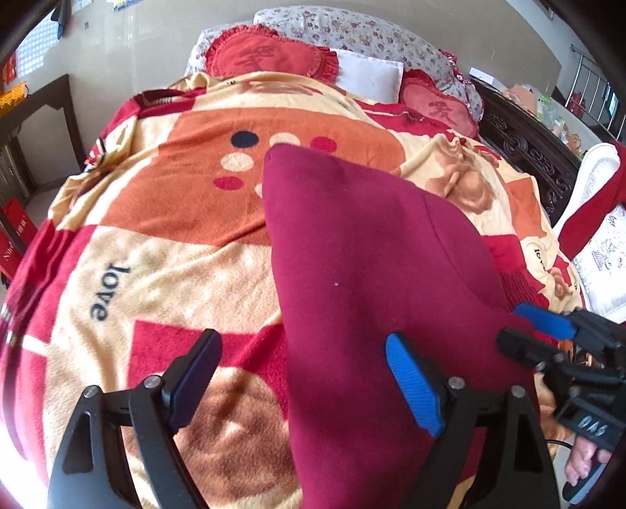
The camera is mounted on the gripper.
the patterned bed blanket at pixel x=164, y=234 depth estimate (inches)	7
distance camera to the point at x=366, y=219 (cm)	16
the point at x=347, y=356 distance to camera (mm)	106
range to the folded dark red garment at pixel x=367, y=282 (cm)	13
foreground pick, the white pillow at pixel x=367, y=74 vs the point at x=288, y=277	point at x=288, y=277
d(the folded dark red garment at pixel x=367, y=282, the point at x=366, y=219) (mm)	49
